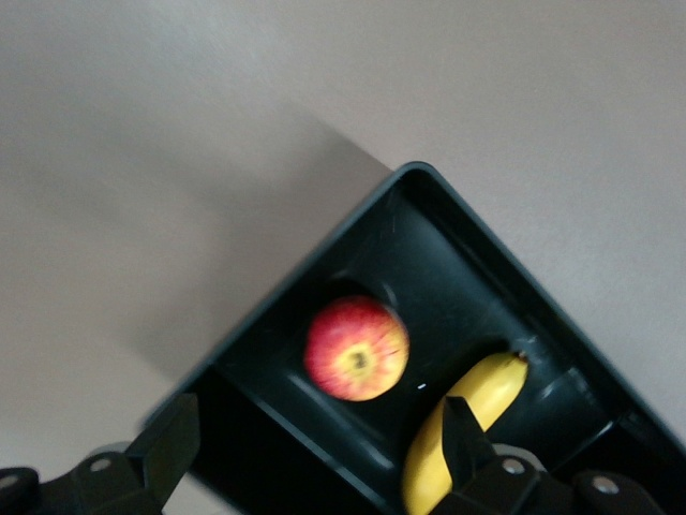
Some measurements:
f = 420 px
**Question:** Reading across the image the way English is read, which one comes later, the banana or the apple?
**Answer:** The banana

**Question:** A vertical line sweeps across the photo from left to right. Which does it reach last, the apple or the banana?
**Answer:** The banana

